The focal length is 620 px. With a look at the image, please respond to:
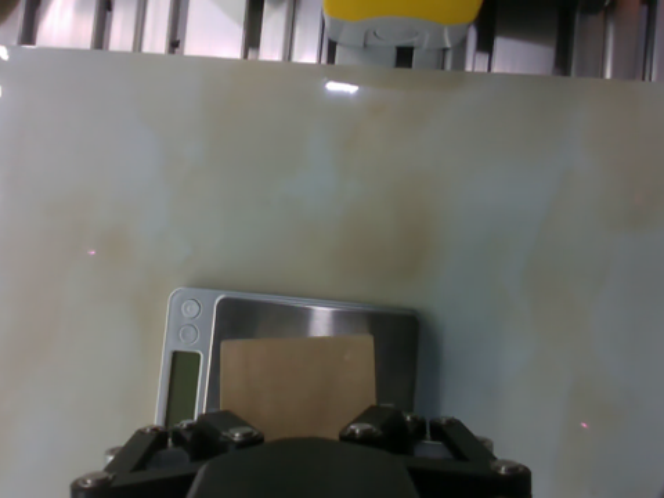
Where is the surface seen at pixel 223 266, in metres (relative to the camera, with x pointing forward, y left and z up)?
(0.322, 0.056, -0.009)

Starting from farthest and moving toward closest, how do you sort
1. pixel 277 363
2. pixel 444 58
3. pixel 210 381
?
pixel 444 58 > pixel 210 381 > pixel 277 363

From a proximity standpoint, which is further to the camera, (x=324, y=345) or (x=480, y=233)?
(x=480, y=233)

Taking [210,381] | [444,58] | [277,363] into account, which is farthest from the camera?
[444,58]

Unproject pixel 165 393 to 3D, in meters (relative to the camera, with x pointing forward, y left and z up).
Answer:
(0.310, 0.083, -0.072)

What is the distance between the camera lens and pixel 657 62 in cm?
32.5

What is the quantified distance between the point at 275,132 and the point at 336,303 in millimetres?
95

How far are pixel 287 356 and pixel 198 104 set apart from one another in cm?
19.5

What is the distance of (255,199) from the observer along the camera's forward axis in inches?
12.71

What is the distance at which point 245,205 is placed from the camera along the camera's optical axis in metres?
0.323

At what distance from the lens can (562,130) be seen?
0.321 metres

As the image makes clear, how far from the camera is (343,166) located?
323 millimetres

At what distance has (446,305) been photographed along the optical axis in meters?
0.318

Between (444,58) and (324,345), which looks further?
(444,58)

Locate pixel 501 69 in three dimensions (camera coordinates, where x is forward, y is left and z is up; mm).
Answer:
(327, -88, 93)

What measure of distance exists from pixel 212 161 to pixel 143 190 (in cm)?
3.9

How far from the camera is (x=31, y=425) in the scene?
0.320 metres

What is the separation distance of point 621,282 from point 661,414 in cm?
6.6

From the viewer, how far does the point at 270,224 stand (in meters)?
0.322

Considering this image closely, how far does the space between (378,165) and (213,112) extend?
3.56 inches

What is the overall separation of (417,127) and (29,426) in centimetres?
25.2

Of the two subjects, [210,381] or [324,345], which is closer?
[324,345]

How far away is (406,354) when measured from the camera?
30.5 centimetres
